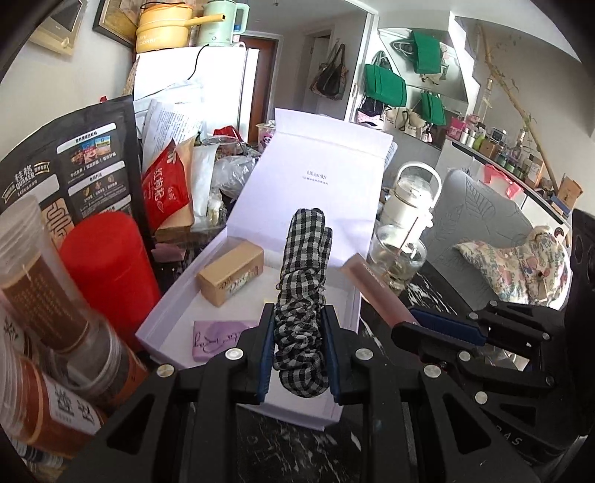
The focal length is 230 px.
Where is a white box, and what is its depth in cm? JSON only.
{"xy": [325, 163], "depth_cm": 38.5}
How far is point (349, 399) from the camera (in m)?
0.07
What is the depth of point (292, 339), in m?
0.10
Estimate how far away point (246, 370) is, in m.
0.07
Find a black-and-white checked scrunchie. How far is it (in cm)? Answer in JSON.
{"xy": [298, 361], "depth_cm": 9.5}
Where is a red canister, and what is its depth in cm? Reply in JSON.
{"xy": [102, 253], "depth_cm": 14.8}
